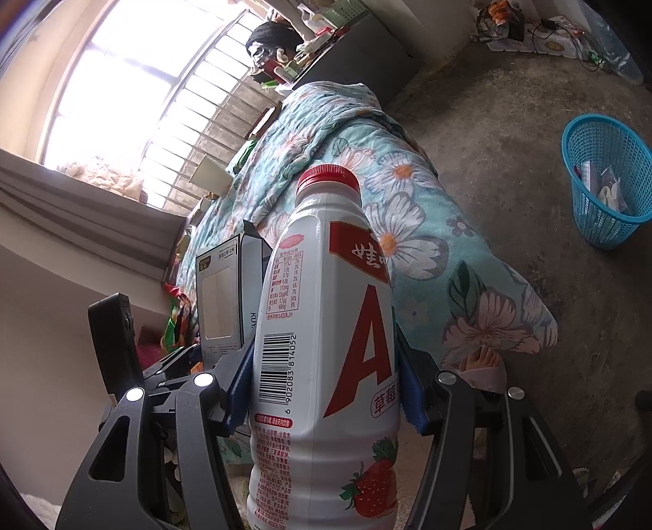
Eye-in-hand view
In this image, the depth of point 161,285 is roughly 141 centimetres.
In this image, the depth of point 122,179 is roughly 153 centimetres.
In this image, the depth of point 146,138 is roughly 171 centimetres.
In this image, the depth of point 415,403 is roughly 7 centimetres.
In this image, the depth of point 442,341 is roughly 13 centimetres.
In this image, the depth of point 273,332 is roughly 9 centimetres.
